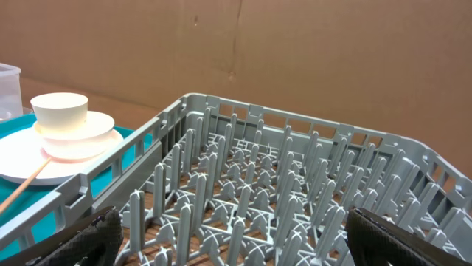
> Estimate how far the round white plate at (23, 155) sits to the left or right of the gripper tips.
[A] right by 31.7 cm
[B] left by 31.7 cm
[B]
> Quick one: depth of the white bowl at (60, 107)?
[A] 78.3 cm
[B] 36.5 cm
[B]
> left/right distance from the fingertips to the white bowl at (60, 107)
[A] left by 26.9 cm
[B] right by 26.9 cm
[A]
> How far past the fingertips, in the pointing direction, is the round white plate at (23, 155)?
[A] 23.5 cm
[B] 34.9 cm
[C] 15.9 cm
[A]
